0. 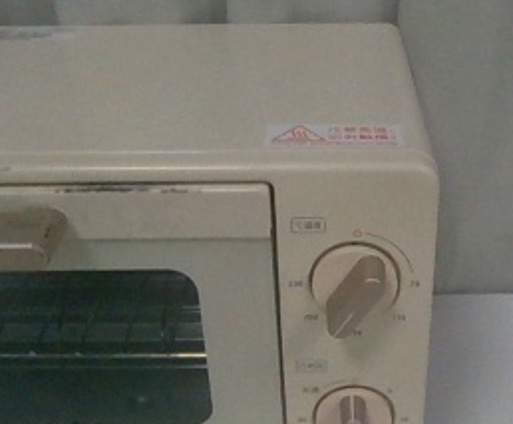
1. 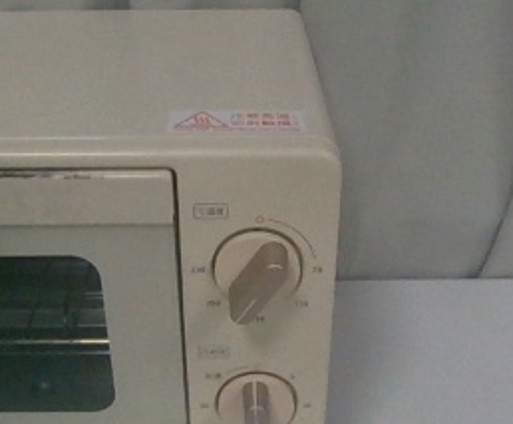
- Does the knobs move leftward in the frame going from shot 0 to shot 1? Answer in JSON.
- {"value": "yes"}
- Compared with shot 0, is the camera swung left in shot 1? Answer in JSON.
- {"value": "no"}
